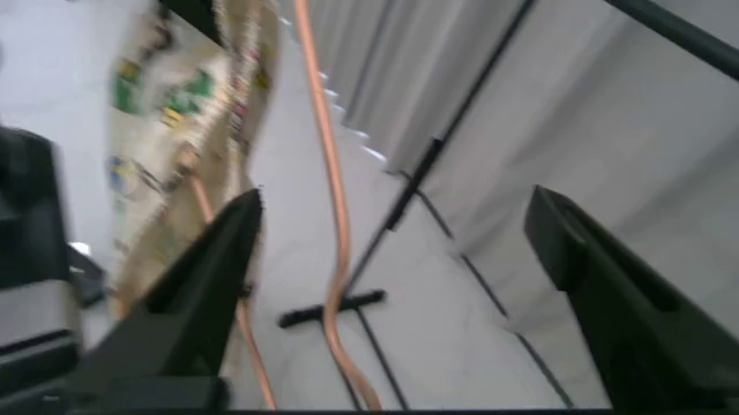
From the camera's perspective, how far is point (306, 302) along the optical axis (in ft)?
4.204

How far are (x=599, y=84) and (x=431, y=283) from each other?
3.015ft

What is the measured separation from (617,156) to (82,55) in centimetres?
225.7

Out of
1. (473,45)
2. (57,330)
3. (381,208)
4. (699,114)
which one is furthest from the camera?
(381,208)

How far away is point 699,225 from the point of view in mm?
1030

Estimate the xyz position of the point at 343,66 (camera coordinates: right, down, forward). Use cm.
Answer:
(-13.1, -79.9, 209.5)

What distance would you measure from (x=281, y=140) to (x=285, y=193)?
0.358 meters

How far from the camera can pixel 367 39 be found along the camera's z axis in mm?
1846

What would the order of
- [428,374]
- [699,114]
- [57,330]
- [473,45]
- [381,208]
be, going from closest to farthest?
[57,330], [699,114], [428,374], [473,45], [381,208]

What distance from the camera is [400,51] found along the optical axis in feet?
5.549

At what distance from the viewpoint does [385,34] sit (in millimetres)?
1729

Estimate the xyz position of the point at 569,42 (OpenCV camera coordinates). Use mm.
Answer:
(665, -547, 1215)

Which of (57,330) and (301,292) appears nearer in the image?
(57,330)

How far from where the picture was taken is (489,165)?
61.48 inches

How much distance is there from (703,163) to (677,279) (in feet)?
1.132

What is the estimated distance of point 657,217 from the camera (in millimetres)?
1106

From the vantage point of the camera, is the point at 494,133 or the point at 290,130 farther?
the point at 290,130

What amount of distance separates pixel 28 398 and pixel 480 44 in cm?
161.4

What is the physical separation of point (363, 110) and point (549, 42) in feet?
3.156

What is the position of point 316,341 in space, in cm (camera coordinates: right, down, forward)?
(-15.9, 42.5, 119.3)

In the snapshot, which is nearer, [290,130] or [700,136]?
[700,136]

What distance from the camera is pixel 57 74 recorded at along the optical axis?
1.587m

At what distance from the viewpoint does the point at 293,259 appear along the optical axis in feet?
4.522
